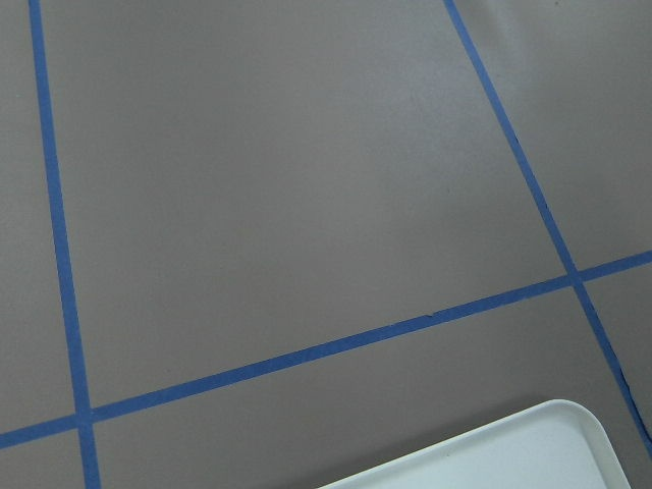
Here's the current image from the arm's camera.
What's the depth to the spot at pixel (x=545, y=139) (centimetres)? 44.5 cm, roughly.
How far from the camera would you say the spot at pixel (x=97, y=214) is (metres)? Close to 0.382 m.
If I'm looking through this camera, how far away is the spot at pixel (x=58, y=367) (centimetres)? About 34.3 cm.
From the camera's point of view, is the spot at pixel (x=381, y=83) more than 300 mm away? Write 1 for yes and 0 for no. 1
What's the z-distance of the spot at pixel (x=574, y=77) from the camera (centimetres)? About 47.2 cm.
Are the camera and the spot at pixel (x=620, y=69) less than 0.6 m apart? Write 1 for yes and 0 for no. 1
